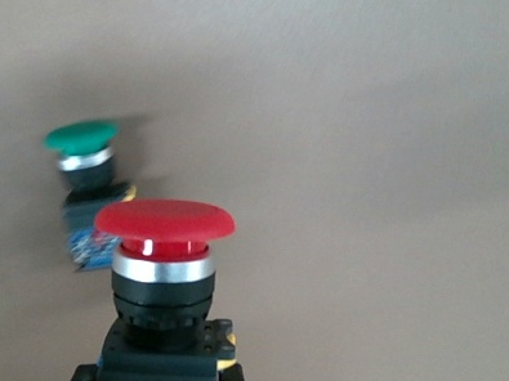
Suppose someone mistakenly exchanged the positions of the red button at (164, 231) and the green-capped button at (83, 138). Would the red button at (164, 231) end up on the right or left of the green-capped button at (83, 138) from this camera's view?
left
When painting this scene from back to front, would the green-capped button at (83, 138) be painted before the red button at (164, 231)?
yes
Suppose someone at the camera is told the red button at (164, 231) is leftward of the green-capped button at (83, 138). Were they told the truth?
no
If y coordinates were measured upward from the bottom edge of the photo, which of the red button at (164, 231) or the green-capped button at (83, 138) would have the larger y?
the green-capped button
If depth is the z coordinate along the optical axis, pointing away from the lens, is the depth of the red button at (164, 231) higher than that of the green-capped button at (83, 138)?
no
